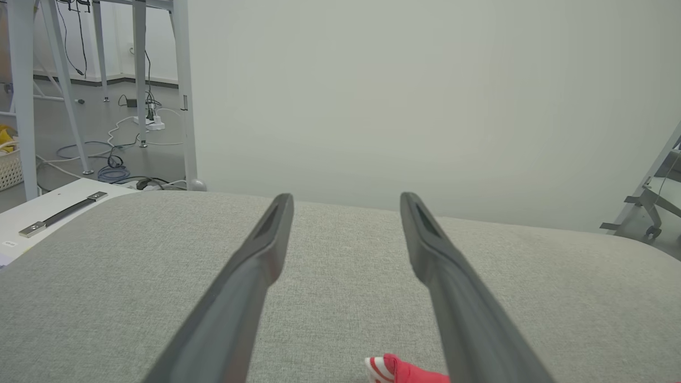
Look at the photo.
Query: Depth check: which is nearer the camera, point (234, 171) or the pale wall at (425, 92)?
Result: pale wall at (425, 92)
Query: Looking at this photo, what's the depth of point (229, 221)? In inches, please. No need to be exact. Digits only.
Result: 15
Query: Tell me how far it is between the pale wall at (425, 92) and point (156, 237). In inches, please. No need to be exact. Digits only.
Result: 22
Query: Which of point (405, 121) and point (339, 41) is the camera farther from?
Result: point (405, 121)
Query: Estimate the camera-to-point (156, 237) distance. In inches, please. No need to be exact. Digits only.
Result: 13
